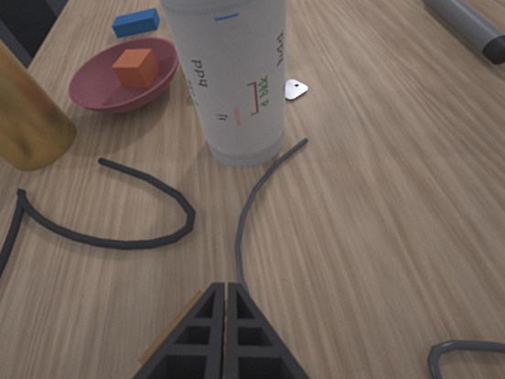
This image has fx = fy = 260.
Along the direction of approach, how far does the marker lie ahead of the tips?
6.7 in or so.
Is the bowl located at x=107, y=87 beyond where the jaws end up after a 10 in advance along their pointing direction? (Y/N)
N
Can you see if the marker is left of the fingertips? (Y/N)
N
